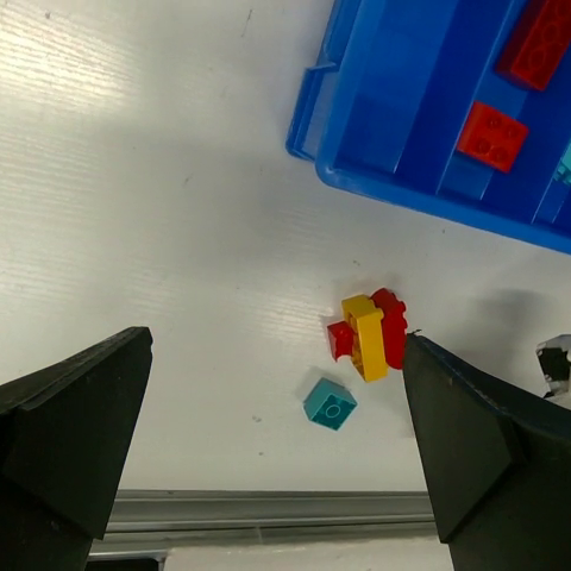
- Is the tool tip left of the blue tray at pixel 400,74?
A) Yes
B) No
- A
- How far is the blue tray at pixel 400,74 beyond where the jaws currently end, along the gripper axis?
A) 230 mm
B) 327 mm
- A
